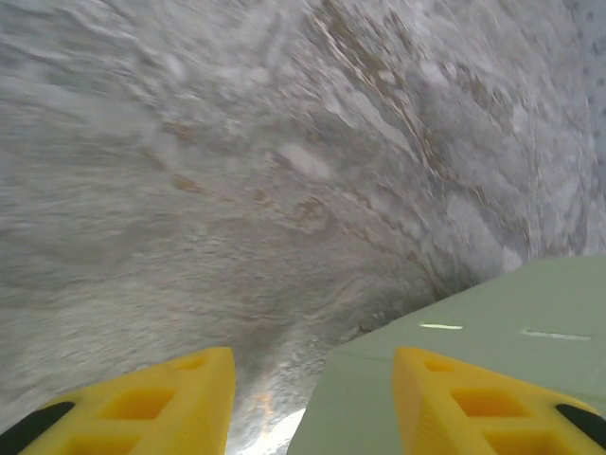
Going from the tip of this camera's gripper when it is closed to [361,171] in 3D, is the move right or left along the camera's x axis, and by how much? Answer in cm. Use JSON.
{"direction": "right", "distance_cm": 2.9}

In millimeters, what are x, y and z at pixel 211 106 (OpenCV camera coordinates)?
(-39, -49, 151)

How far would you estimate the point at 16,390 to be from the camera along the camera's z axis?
0.102 m

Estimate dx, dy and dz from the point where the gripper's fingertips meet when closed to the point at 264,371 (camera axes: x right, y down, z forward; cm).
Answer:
(-1.9, 2.5, 6.3)

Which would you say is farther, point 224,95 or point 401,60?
point 401,60

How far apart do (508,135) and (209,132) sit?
0.328 m

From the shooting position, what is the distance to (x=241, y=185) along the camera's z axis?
15.6cm

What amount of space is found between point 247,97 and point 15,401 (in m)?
0.133

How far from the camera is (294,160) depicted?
0.582ft

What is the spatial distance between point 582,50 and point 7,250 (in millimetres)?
879

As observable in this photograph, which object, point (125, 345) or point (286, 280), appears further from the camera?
point (286, 280)

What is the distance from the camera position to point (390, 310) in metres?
0.216

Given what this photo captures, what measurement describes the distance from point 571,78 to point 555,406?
2.199 ft

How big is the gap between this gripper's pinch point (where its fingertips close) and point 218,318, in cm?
6.3

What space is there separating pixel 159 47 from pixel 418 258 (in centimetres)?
18.5

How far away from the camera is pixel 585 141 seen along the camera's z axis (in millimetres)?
586

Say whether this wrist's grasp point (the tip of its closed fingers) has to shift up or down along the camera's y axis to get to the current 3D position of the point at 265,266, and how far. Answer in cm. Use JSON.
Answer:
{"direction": "up", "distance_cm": 1.8}

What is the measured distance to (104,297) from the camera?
118mm

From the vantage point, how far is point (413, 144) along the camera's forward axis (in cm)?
24.8

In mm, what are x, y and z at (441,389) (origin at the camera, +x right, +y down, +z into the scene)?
(25, 30, 68)

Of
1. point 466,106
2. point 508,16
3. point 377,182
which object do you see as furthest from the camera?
point 508,16

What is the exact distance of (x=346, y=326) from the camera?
0.190 metres

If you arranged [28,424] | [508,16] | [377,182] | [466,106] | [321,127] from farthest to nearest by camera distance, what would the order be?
[508,16]
[466,106]
[377,182]
[321,127]
[28,424]

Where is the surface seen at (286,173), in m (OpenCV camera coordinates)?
(-0.010, -0.025, 0.173)

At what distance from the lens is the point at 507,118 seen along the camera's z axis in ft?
1.209

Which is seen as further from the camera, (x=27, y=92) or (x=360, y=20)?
(x=360, y=20)

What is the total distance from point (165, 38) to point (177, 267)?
8.7 centimetres
